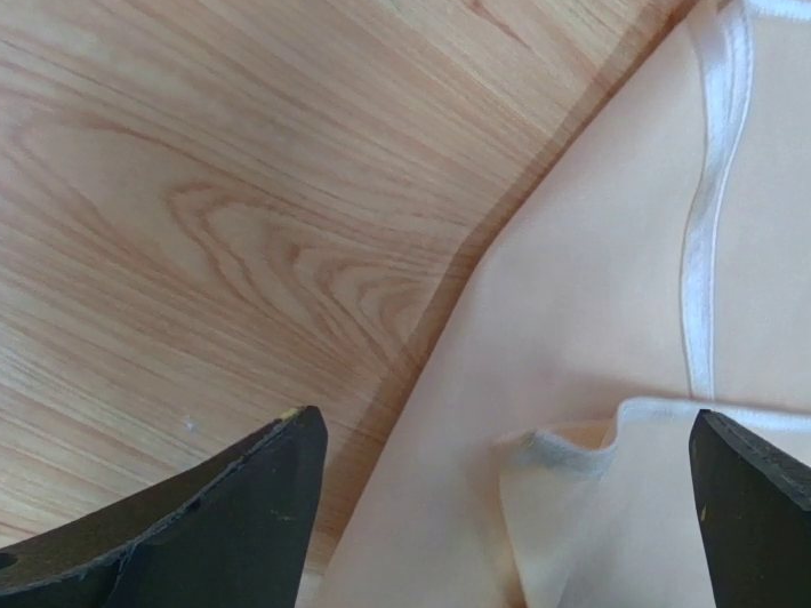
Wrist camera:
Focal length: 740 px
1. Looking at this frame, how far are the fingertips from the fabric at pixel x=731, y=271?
I'd put it at 142 mm.
